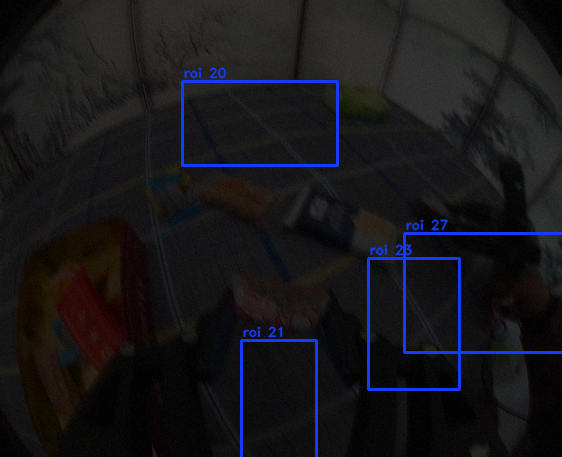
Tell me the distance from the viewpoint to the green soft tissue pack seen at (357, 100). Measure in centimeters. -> 37.1 cm
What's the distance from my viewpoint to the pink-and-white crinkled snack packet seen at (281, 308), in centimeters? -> 11.2 cm
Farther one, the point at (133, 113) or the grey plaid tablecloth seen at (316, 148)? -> the point at (133, 113)
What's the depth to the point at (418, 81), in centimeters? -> 62.4 cm
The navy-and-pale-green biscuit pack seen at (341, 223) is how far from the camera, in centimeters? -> 21.4 cm
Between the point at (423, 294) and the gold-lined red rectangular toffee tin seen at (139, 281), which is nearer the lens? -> the gold-lined red rectangular toffee tin seen at (139, 281)
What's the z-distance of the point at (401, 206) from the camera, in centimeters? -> 26.0 cm
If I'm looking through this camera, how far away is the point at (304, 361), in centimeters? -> 15.4 cm
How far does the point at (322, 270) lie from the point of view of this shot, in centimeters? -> 20.1 cm
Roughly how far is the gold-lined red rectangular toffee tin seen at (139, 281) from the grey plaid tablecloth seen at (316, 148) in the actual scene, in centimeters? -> 29.9 cm
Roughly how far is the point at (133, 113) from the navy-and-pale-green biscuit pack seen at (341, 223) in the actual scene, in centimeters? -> 65.9 cm
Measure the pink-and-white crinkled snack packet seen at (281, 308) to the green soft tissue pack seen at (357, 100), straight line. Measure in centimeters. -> 45.2 cm
